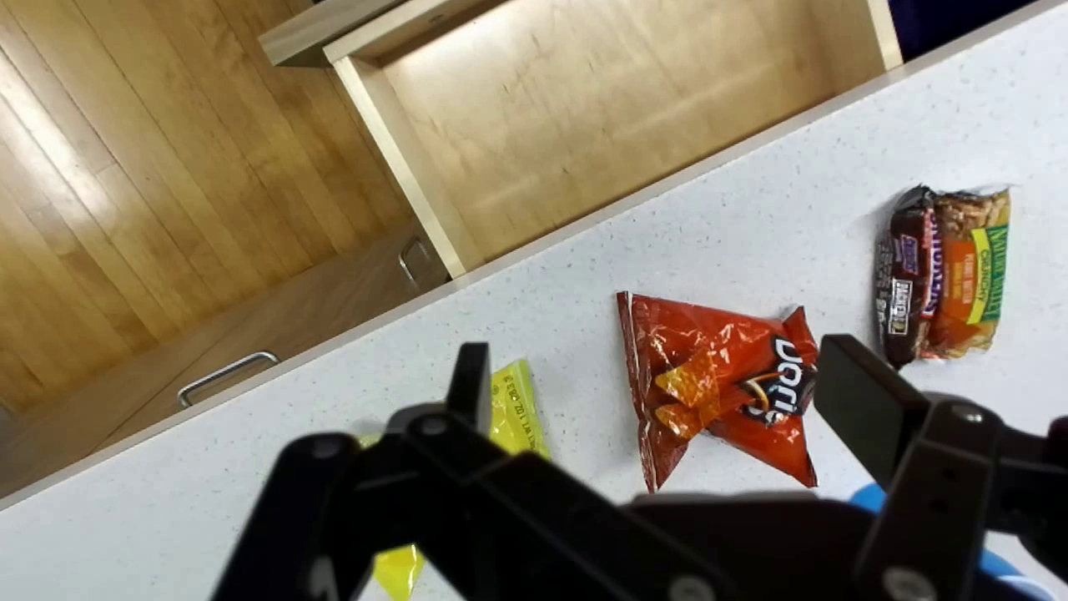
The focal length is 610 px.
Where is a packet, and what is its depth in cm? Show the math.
Location: (939, 253)
Endpoints: (936, 357), (944, 192)
Apparent size = sqrt((944 - 936)^2 + (357 - 192)^2) = 165 px
Physical size: about 10.7 cm
Depth = focal length * physical size / apparent size = 610 * 10.7 / 165 = 39.6 cm
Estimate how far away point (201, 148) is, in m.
1.341
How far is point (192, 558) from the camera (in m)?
0.492
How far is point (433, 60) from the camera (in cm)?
51.0
